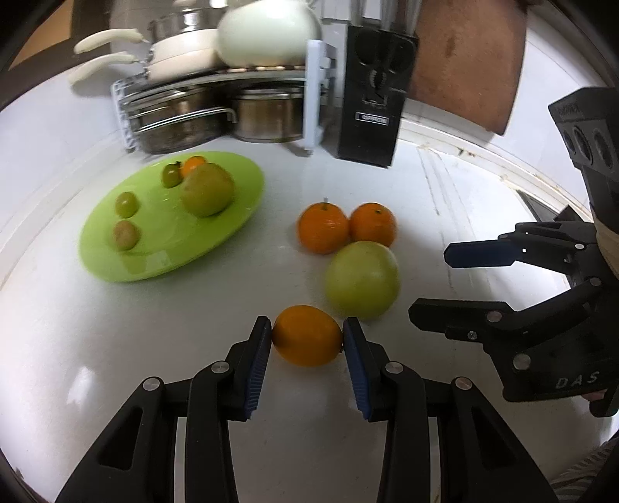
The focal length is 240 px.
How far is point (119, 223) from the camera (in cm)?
16.7
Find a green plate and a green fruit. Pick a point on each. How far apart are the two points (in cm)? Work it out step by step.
Green plate: pixel (175, 238), depth ≈ 18.9 cm
Green fruit: pixel (362, 280), depth ≈ 13.0 cm
Gap across the image ≈ 15.2 cm
Depth gap = 18.9 - 13.0 = 5.9 cm
Straight-line distance = √(gap across the image² + depth gap²) = √(15.2² + 5.9²) = 16.3 cm
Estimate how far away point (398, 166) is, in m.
0.320
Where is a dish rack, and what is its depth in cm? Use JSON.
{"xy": [319, 70], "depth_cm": 22.0}
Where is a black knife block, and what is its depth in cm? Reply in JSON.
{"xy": [392, 72], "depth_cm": 20.0}
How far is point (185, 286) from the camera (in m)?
0.164
